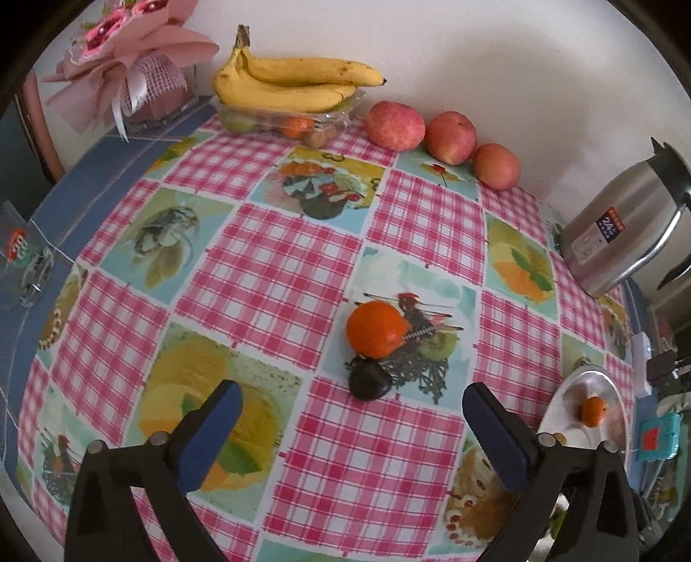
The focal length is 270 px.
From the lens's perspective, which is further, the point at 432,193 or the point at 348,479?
the point at 432,193

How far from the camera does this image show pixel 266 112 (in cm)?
23.6

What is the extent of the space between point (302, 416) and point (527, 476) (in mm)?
142

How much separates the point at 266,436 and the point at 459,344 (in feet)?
0.541

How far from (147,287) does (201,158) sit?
17.3 centimetres

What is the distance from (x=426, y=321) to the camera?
0.210 metres

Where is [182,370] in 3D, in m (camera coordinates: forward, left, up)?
(0.160, 0.122, -0.048)

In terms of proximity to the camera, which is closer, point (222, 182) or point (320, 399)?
point (320, 399)

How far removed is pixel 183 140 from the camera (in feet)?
0.863

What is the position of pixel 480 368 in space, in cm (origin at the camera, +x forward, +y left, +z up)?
(20.0, -11.0, -5.4)

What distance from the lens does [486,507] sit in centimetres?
15.0

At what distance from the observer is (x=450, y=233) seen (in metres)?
0.253

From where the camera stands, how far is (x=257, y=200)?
0.758 ft

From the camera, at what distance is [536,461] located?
0.182 ft

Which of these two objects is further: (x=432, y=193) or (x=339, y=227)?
(x=432, y=193)

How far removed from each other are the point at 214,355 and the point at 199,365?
0.014 m

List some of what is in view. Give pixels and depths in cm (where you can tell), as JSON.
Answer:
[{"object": "table", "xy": [268, 277], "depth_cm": 20.2}, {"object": "loose tangerine", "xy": [376, 330], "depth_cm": 16.6}, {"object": "steel kettle", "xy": [622, 234]}, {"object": "clear plastic tray", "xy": [277, 121]}]

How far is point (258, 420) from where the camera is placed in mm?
158
